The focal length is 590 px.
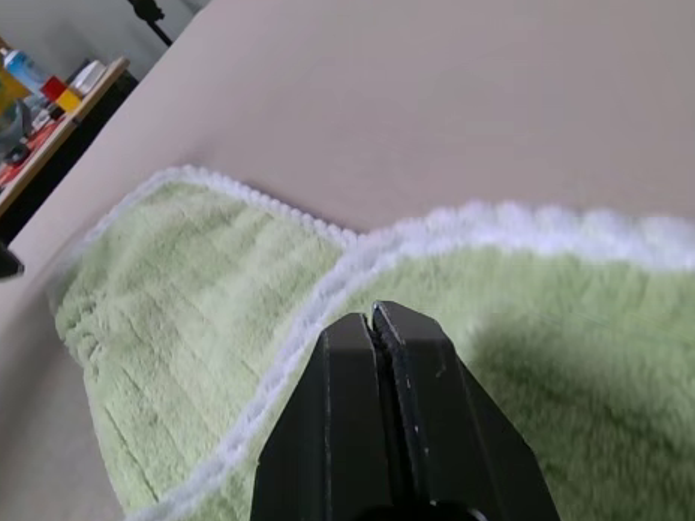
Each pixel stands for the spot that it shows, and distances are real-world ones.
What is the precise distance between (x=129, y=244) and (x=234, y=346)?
5.62 inches

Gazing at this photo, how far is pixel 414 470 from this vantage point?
2.41 inches

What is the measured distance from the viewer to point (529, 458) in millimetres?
66

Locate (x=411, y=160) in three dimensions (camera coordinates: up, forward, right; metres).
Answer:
(0.035, 0.211, 0.022)

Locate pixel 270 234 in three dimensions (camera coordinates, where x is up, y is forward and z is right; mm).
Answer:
(10, 235, -31)

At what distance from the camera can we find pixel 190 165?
356mm

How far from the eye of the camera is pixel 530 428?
0.307 feet

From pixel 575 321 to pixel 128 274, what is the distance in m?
0.236

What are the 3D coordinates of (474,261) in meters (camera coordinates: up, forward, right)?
(0.000, 0.132, 0.028)

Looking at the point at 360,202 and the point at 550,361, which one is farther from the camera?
the point at 360,202

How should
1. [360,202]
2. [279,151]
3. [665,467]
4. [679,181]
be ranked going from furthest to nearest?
1. [279,151]
2. [360,202]
3. [679,181]
4. [665,467]

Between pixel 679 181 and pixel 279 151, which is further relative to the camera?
pixel 279 151

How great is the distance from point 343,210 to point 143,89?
0.470 m

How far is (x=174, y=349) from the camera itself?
0.219m

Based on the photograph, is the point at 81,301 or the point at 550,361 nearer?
the point at 550,361

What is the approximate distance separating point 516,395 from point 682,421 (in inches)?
0.93

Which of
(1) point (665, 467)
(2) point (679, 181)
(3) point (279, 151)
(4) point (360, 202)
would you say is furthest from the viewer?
(3) point (279, 151)

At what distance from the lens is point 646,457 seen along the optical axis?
0.087 meters

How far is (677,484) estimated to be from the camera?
0.275ft

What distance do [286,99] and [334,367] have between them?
276 millimetres

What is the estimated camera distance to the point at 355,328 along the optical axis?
0.084 metres

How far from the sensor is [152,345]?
9.19 inches

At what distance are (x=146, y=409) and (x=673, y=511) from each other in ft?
0.564
